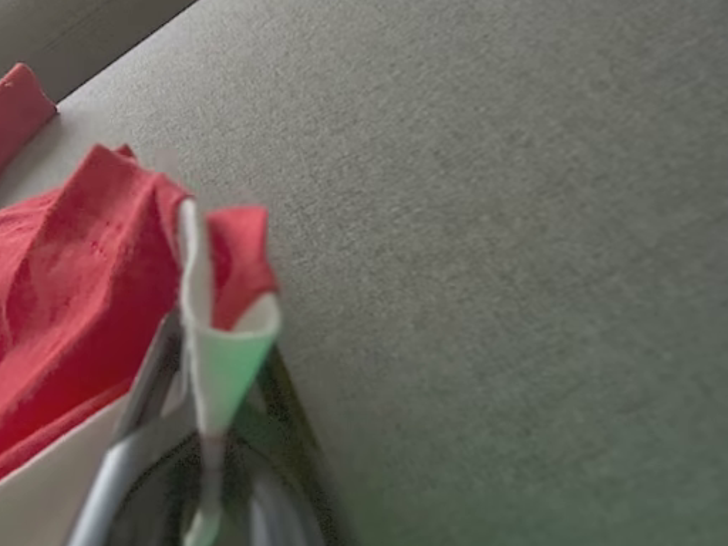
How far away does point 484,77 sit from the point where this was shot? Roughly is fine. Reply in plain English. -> 20 cm or so.
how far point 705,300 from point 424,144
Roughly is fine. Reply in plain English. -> Straight line: 7 cm.
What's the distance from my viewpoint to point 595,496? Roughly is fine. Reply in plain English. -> About 14 cm.
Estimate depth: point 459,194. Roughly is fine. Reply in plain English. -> The depth is 18 cm.
